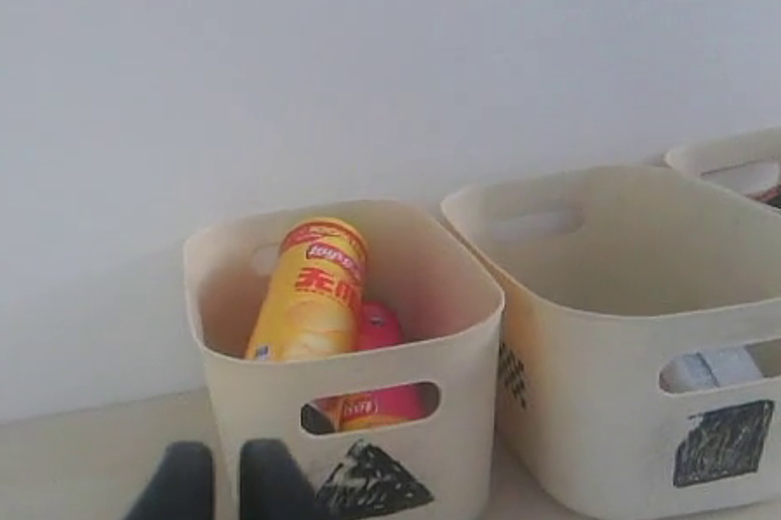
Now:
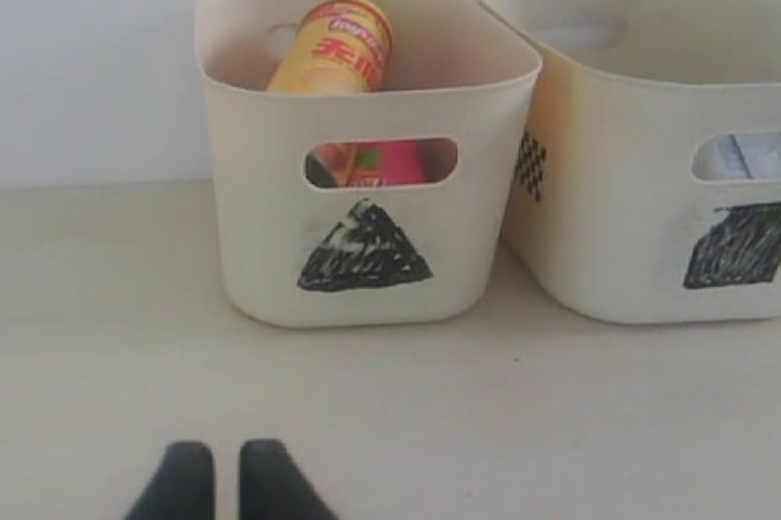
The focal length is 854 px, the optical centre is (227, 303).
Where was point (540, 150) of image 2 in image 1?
[517, 362]
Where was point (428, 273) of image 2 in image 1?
[430, 497]
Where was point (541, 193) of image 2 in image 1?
[526, 401]
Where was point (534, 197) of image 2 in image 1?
[520, 403]
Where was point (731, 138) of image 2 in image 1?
[691, 354]
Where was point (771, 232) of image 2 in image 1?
[746, 430]
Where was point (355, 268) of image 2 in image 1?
[360, 501]
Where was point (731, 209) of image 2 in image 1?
[704, 415]
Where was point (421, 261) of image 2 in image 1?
[422, 487]
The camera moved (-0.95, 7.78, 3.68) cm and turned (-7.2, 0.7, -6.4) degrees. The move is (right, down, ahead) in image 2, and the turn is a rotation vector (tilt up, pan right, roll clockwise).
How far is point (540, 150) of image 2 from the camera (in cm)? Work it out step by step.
In image 1: (517, 362)
Lens distortion: small
Corrected for the turn = (517, 362) rotated by (7.2, -0.7, 6.4) degrees = (502, 286)
Disparity in y = 286 - 150 = 136 px
Pixels from centre = 286 - 303 = -17 px
Depth = (focal length · move down - pixels from centre · move ahead) / disparity = (854 · 7.78 - (-17) · 3.68) / 136 = (6644.12 - (-62.56)) / 136 = 6706.68 / 136 = 49.3 cm
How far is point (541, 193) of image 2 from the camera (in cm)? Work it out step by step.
In image 1: (526, 401)
Lens distortion: small
Corrected for the turn = (526, 401) rotated by (7.2, -0.7, 6.4) degrees = (505, 325)
Disparity in y = 325 - 193 = 132 px
Pixels from centre = 325 - 303 = 22 px
Depth = (focal length · move down - pixels from centre · move ahead) / disparity = (854 · 7.78 - 22 · 3.68) / 132 = (6644.12 - 80.96) / 132 = 6563.16 / 132 = 49.7 cm
